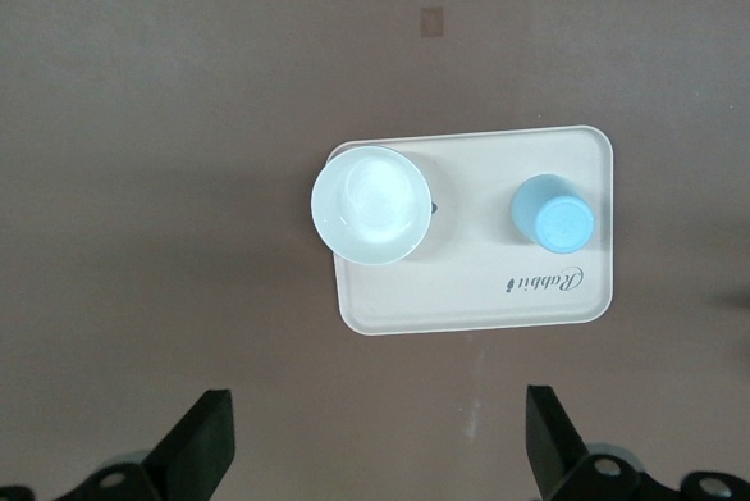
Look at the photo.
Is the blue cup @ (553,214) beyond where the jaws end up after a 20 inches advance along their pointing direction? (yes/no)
no
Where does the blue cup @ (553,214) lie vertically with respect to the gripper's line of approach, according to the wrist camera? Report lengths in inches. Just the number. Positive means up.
1.3
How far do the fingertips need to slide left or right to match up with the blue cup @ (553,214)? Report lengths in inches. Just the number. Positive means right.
5.4
